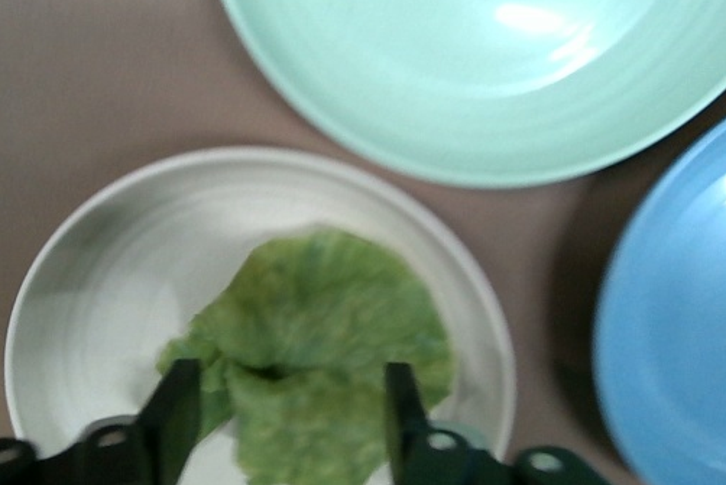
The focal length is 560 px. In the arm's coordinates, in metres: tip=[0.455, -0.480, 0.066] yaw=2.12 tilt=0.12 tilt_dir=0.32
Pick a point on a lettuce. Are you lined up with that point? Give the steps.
Lettuce: at (314, 355)
Spot straight below the gripper: (305, 320)
Gap right in the picture ~ 0.004 m
Gap up in the picture ~ -0.015 m
Picture right, in the arm's axes = (cos(yaw), sin(yaw)) = (cos(2.12), sin(2.12)) = (-0.522, 0.853)
Picture up, in the arm's axes = (-sin(yaw), cos(yaw)) = (-0.853, -0.522)
Move = gap right * picture right + gap up * picture up = 0.004 * (-0.522, 0.853) + (-0.015) * (-0.853, -0.522) = (0.011, 0.011) m
New position = tip + move = (0.455, -0.480) + (0.011, 0.011) = (0.466, -0.469) m
Length of the move = sqrt(0.011**2 + 0.011**2) = 0.016 m
Lined up (within 0.02 m)? 0.016 < 0.02, so yes
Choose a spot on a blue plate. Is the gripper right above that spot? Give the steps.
Blue plate: at (713, 320)
Spot straight below the gripper: (305, 320)
Gap right in the picture ~ 0.161 m
Gap up in the picture ~ -0.002 m
Picture right, in the arm's axes = (cos(yaw), sin(yaw)) = (cos(2.12), sin(2.12)) = (-0.522, 0.853)
Picture up, in the arm's axes = (-sin(yaw), cos(yaw)) = (-0.853, -0.522)
Move = gap right * picture right + gap up * picture up = 0.161 * (-0.522, 0.853) + (-0.002) * (-0.853, -0.522) = (-0.082, 0.138) m
New position = tip + move = (0.455, -0.480) + (-0.082, 0.138) = (0.373, -0.342) m
Length of the move = sqrt((-0.082)**2 + 0.138**2) = 0.161 m
Lined up (within 0.02 m)? 0.161 >= 0.02, so no
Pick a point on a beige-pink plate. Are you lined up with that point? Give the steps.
Beige-pink plate: at (107, 261)
Spot straight below the gripper: (305, 320)
Gap right in the picture ~ -0.077 m
Gap up in the picture ~ 0.026 m
Picture right, in the arm's axes = (cos(yaw), sin(yaw)) = (cos(2.12), sin(2.12)) = (-0.522, 0.853)
Picture up, in the arm's axes = (-sin(yaw), cos(yaw)) = (-0.853, -0.522)
Move = gap right * picture right + gap up * picture up = -0.077 * (-0.522, 0.853) + 0.026 * (-0.853, -0.522) = (0.018, -0.079) m
New position = tip + move = (0.455, -0.480) + (0.018, -0.079) = (0.473, -0.559) m
Length of the move = sqrt(0.018**2 + (-0.079)**2) = 0.081 m
Lined up (within 0.02 m)? 0.081 >= 0.02, so no
